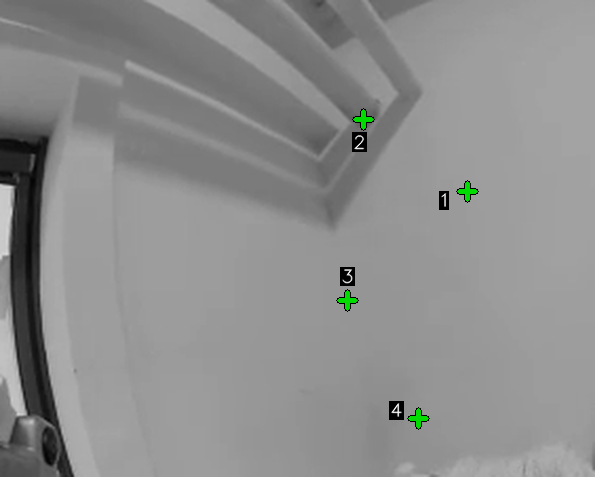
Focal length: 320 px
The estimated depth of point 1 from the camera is 1.09 metres.
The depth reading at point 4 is 1.01 metres.
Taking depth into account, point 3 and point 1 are 0.64 metres apart.
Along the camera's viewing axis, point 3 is 1.31 metres out.
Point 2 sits 1.44 metres from the camera.
